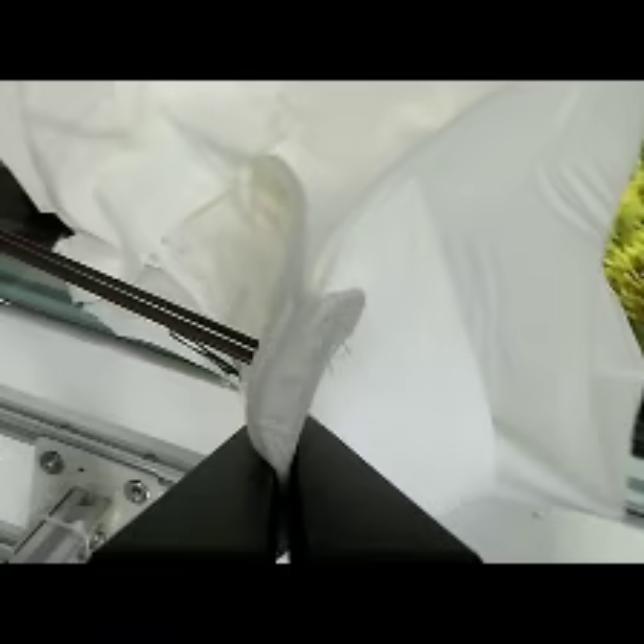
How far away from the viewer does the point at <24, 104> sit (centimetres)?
42.9 cm.
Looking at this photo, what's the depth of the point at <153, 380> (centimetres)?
50.2 cm.
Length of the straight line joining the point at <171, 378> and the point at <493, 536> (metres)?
0.262 m.
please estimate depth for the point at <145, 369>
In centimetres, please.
50.0 cm.
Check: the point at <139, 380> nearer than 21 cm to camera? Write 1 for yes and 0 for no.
0
